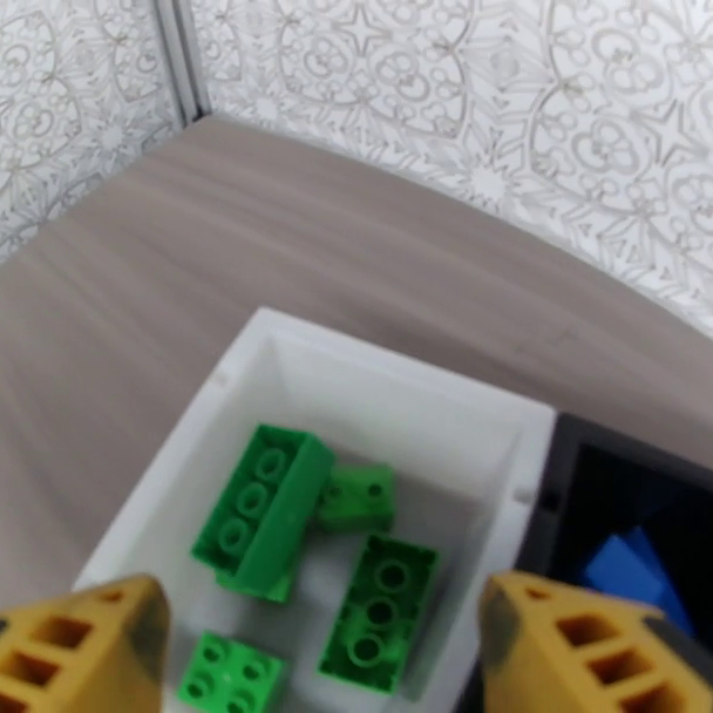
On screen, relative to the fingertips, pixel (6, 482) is higher.
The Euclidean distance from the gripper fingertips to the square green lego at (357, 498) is 10.9 centimetres.
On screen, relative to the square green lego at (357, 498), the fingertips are lower.
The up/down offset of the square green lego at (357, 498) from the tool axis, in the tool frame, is 5.6 centimetres down.
